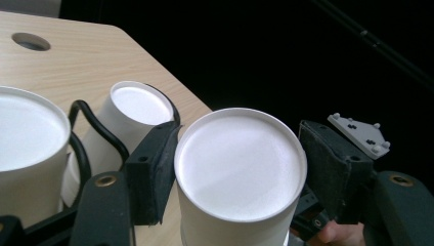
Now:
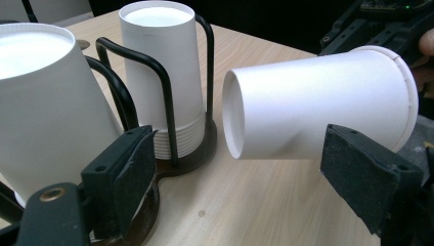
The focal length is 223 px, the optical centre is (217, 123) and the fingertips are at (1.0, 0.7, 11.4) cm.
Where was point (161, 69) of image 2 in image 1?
[125, 153]
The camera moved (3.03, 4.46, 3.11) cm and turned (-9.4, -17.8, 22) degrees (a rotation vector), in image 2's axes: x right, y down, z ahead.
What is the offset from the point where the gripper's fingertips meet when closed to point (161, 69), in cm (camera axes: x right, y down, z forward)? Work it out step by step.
Same point in image 1: (125, 153)
Lens distortion: small
Without the rotation = (125, 153) rotated by (9.4, 17.8, -22) degrees = (208, 133)
Disparity in y = 133 - 69 = 64 px
Pixels from centre = 133 - 123 = 10 px
Depth = (focal length * move down - pixels from centre * move ahead) / disparity = (223 * 4.46 - 10 * 3.11) / 64 = (994.58 - 31.1) / 64 = 963.48 / 64 = 15.1 cm
Right of the camera = (x - centre x) * depth / focal length = (161 - 217) * 15.1 / 223 = -3.8 cm
Down from the camera = (y - centre y) * depth / focal length = (69 - 123) * 15.1 / 223 = -3.7 cm
From the fingertips = (right, down, depth) - fingertips = (-3.8, -3.7, 15.1) - (1.0, 0.7, 11.4) = (-4.8, -4.4, 3.7) cm
Between the fingers? no
